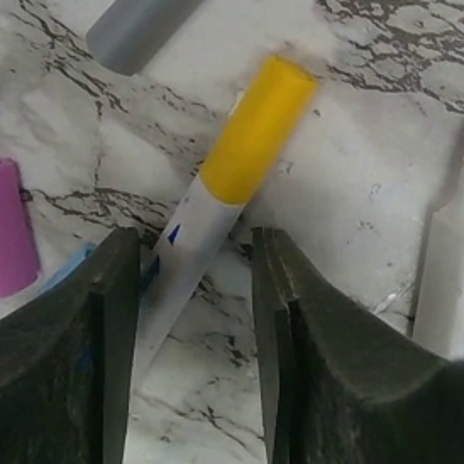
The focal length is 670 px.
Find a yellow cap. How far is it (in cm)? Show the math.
Position in the image: (275, 104)
Opposite edges: (217, 199), (296, 67)
Size in the image = sqrt((296 - 217)^2 + (199 - 67)^2) = 154 px
Real size ≈ 3.2 cm
Depth = focal length * real size / size in the image = 670 * 3.2 / 154 = 13.9 cm
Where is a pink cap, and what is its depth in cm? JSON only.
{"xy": [7, 253], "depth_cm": 15.1}
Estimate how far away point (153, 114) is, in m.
0.146
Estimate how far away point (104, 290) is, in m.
0.104
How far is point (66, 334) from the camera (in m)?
0.086
